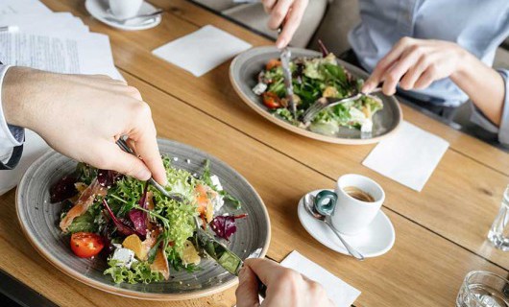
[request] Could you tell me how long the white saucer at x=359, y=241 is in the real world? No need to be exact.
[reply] 0.1 metres.
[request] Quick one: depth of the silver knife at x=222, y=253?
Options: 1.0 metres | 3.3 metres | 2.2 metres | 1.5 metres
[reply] 1.0 metres
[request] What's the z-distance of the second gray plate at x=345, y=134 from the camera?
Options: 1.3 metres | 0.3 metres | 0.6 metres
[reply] 1.3 metres
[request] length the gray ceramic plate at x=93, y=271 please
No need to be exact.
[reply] 0.3 metres.
